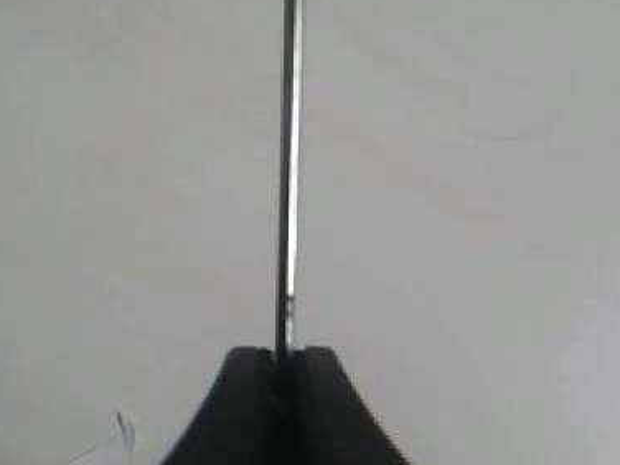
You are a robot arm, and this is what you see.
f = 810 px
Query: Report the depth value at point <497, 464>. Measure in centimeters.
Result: 32.2 cm
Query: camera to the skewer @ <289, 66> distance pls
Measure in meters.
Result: 0.289 m
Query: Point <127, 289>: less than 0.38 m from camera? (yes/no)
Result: yes
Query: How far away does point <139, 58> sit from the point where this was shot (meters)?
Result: 0.284 m
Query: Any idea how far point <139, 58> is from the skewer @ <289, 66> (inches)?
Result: 2.1 in
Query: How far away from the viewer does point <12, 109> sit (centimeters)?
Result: 28.0 cm
